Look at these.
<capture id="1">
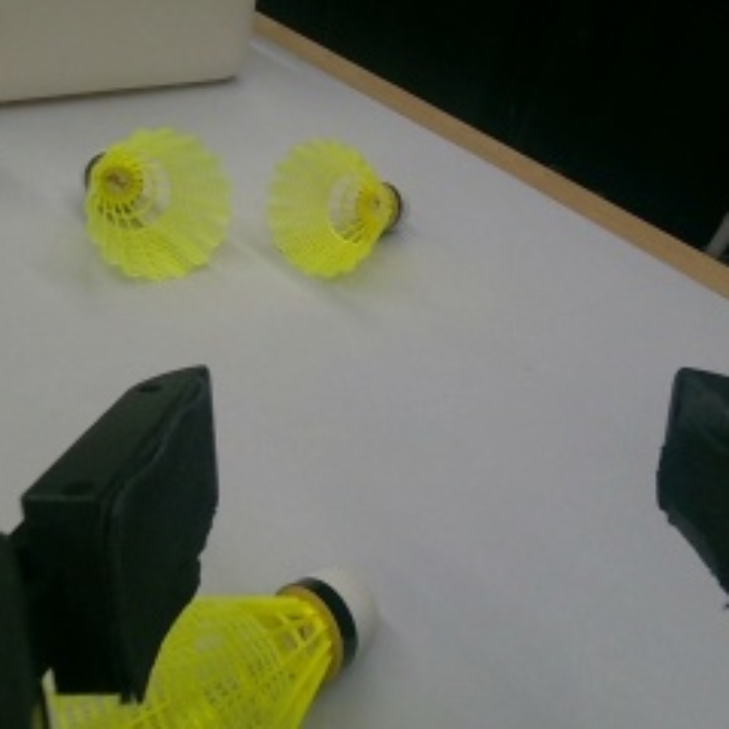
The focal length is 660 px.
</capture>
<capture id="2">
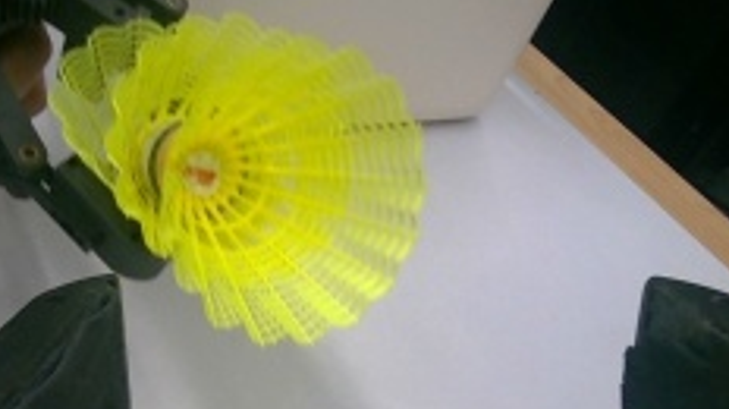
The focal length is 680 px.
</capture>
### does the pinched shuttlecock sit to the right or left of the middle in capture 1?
left

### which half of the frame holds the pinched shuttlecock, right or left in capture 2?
left

